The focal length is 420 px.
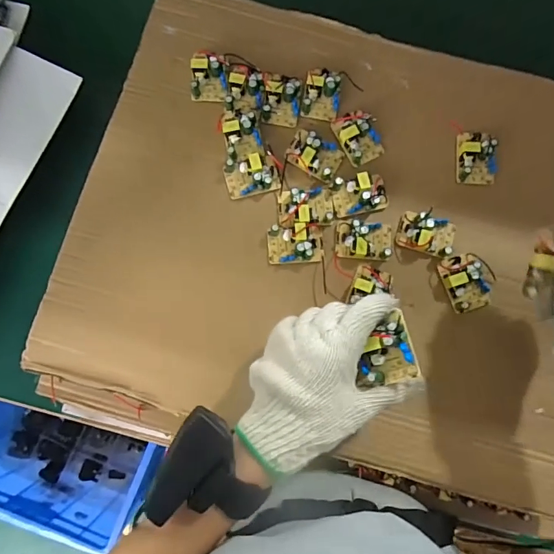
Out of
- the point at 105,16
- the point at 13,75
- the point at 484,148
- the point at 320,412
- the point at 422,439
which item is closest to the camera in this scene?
the point at 320,412

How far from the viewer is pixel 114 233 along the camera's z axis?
404mm

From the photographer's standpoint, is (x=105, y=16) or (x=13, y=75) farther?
(x=105, y=16)

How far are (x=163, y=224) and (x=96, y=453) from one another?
34.96 inches

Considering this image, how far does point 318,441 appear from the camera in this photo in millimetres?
286

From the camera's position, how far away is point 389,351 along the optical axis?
0.306 metres

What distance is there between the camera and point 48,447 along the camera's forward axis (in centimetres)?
99.1

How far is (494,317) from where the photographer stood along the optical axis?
0.385 meters

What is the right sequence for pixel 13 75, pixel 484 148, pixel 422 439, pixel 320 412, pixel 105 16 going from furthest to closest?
pixel 105 16 > pixel 13 75 > pixel 484 148 > pixel 422 439 > pixel 320 412

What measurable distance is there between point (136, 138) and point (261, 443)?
1.019 ft

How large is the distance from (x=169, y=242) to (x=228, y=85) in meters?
0.165

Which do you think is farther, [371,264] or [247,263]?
[247,263]

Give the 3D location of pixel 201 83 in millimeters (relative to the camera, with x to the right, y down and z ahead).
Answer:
(-74, -189, 414)

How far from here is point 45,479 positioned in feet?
3.202

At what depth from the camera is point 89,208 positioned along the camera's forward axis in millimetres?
392

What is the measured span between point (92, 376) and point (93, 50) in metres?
0.577

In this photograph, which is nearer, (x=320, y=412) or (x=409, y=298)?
(x=320, y=412)

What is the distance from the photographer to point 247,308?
478 mm

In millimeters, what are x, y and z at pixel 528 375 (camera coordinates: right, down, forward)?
(230, 90, 380)

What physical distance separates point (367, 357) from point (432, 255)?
0.469 feet

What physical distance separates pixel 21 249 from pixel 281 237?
305 millimetres

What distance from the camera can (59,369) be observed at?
36.3 cm

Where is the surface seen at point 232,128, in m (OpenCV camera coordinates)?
(-0.042, -0.140, 0.399)
